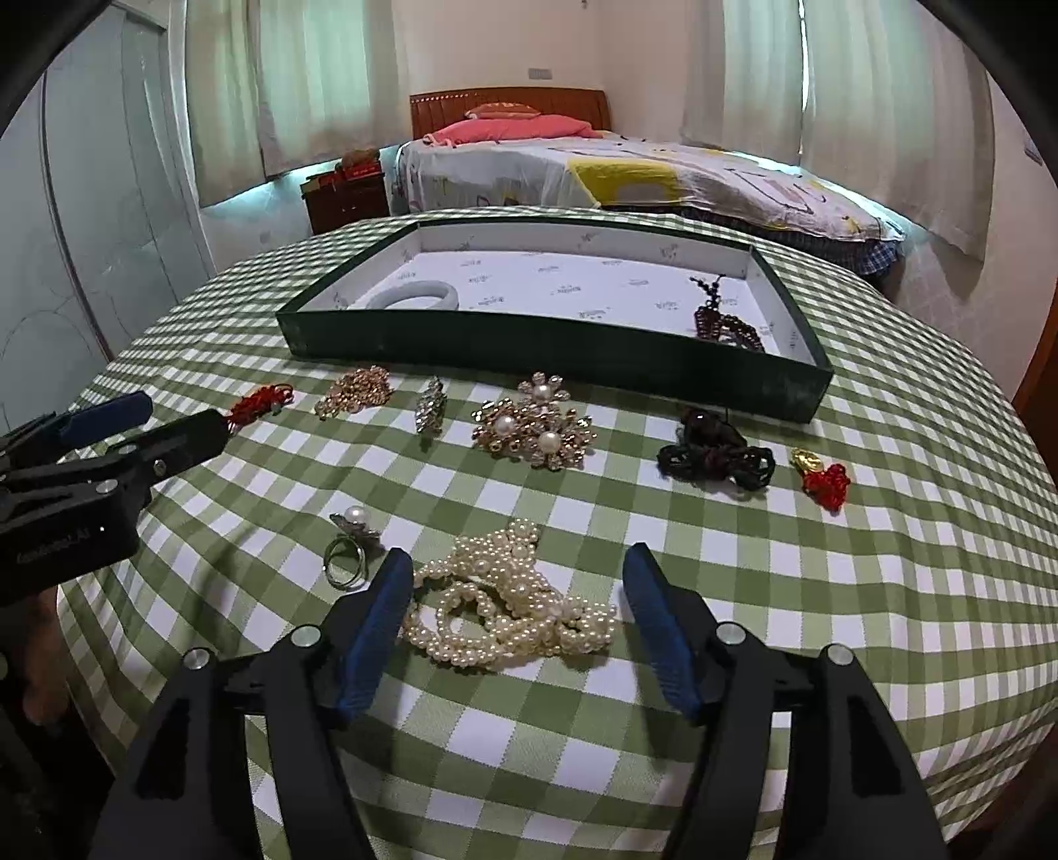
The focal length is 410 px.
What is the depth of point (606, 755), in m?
0.084
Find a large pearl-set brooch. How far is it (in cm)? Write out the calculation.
Location: (530, 428)
Endpoints: (514, 401), (557, 470)
Span in the image = √((557 − 514)² + (470 − 401)²) = 81 px
Actual span ≈ 3.5 cm
Distance from the camera = focal length × actual span / span in the image = 410 × 3.5 / 81 = 17.7 cm
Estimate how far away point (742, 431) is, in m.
0.173
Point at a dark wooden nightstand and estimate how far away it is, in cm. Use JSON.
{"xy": [347, 201], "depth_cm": 174.3}
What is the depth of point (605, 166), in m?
0.535
